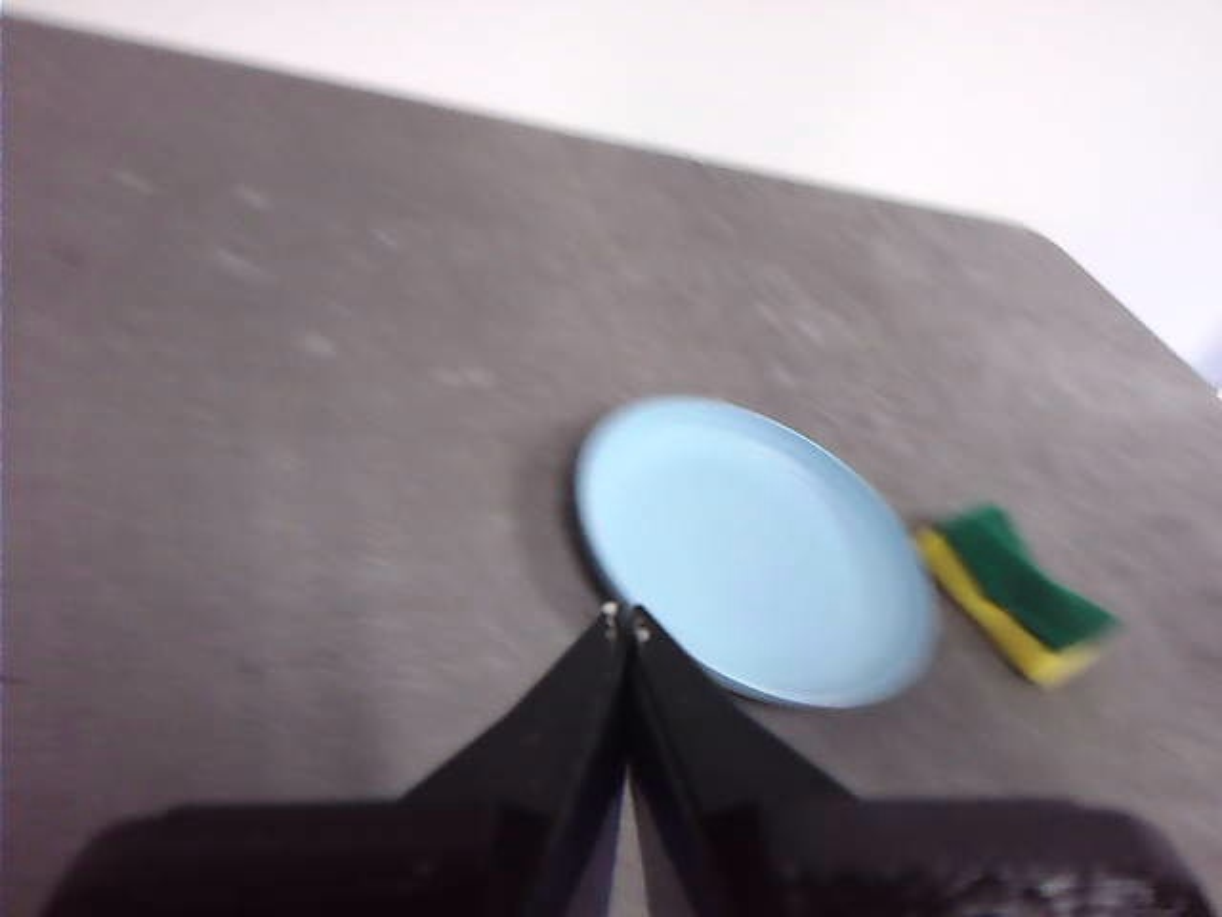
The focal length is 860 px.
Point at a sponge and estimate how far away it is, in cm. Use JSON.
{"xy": [1012, 595], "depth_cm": 49.2}
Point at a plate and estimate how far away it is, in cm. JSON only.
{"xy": [755, 551], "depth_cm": 46.8}
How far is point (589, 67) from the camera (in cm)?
76.1
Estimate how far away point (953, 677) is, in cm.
46.7
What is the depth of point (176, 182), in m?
0.52
